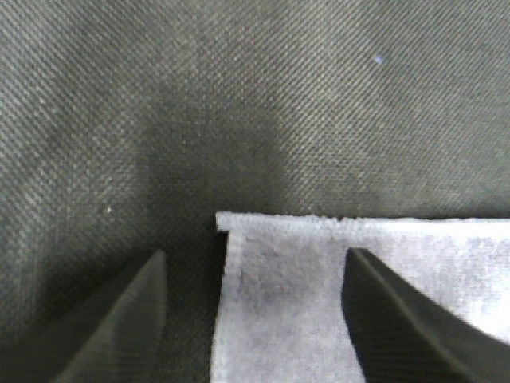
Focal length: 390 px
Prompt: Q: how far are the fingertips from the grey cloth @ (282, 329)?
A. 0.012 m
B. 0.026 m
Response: B

